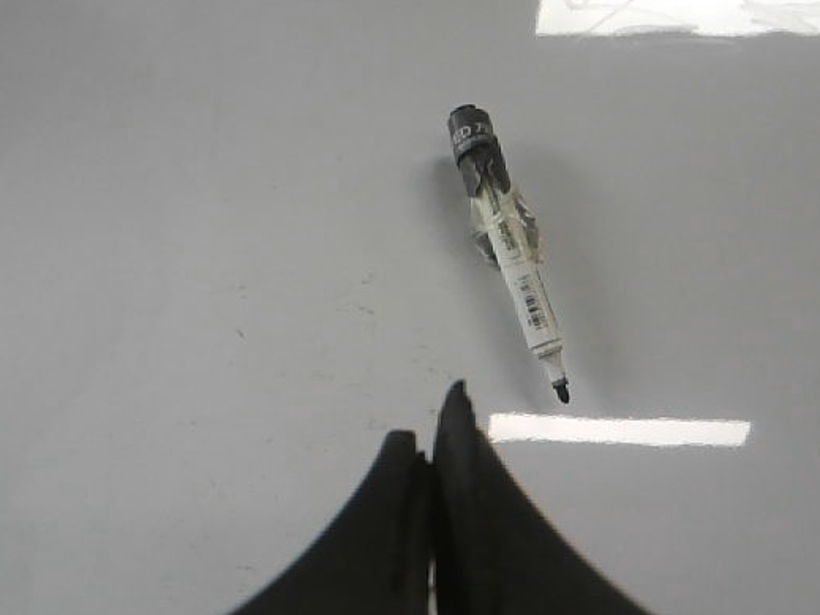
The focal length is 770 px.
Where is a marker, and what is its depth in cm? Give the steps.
Pixel: (506, 233)
Edge pixels: (475, 106), (536, 356)
Size in pixels = √((536 − 475)² + (356 − 106)²) = 257 px
Real size ≈ 11.3 cm
Depth = focal length × real size / size in pixels = 770 × 11.3 / 257 = 33.9 cm
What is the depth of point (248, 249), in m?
0.356
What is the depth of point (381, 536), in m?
0.088
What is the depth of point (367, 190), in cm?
36.3
